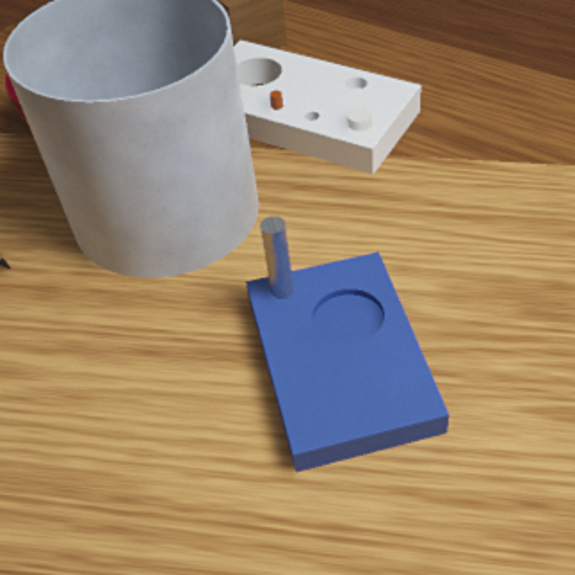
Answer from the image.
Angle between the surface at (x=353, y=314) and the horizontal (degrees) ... 0°
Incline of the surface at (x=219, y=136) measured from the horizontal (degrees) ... 90°
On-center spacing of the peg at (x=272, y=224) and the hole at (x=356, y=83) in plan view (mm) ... 196 millimeters
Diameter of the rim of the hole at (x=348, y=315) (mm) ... 39 millimeters
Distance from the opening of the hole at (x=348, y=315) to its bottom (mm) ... 5 millimeters
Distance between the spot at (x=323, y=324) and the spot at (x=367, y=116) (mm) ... 167 millimeters
